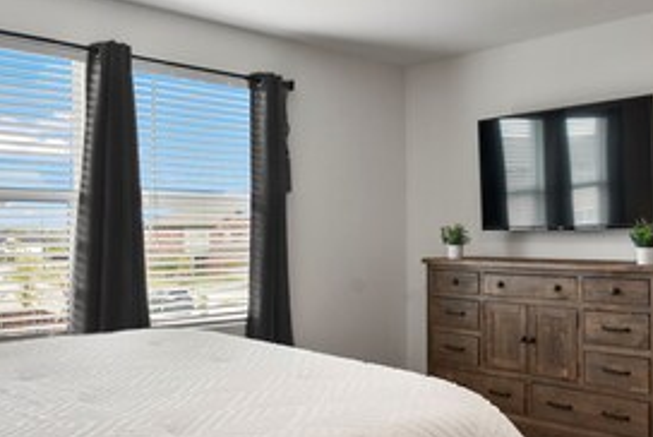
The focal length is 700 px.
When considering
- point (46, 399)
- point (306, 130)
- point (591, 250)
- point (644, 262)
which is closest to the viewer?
point (46, 399)

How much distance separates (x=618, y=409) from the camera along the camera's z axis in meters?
3.34

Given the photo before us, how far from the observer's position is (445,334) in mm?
4322

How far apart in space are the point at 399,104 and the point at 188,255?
1934 mm

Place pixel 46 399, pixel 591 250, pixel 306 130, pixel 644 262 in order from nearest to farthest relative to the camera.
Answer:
pixel 46 399, pixel 644 262, pixel 591 250, pixel 306 130

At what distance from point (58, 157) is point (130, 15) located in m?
0.87

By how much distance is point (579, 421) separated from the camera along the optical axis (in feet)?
11.5

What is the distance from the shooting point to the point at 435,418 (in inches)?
58.0

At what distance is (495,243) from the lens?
4.58 meters

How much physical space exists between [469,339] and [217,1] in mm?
2354

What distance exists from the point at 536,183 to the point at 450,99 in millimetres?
1050

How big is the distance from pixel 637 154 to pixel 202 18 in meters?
2.57

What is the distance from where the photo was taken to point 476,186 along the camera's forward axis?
470 cm

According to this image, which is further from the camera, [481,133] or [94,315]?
[481,133]

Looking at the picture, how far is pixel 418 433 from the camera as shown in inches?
55.6

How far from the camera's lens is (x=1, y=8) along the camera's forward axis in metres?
3.71

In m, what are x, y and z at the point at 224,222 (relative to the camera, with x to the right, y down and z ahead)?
(-0.58, 0.03, 4.44)

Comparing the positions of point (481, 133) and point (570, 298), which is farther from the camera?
point (481, 133)

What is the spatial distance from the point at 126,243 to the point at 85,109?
71cm

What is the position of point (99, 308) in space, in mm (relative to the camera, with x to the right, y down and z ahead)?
(-1095, 464, 3770)

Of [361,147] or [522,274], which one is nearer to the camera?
[522,274]

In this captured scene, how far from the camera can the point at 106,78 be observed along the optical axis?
3889 mm

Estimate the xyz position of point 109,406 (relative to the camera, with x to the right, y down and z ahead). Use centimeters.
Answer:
(-46, 42, 162)
